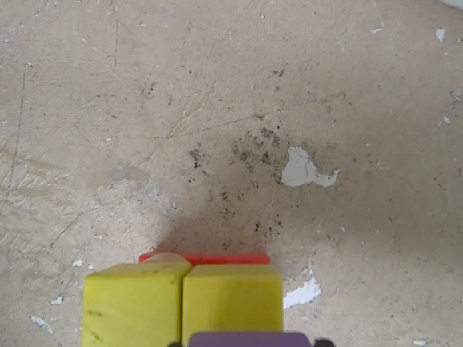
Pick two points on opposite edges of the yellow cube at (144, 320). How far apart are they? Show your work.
Real span ~ 2.9 cm
Edge pixels: (83, 317), (180, 322)
Apparent span = sqrt((180 - 83)**2 + (322 - 317)**2) = 97 px
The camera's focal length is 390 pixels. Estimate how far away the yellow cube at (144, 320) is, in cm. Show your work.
Depth = focal length * real span / apparent span = 390 * 2.9 / 97 = 11.7 cm
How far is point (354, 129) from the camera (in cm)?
21.5
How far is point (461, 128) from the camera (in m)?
0.215
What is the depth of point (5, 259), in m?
0.205
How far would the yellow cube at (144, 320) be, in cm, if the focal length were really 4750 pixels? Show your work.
Depth = focal length * real span / apparent span = 4750 * 2.9 / 97 = 142.0 cm
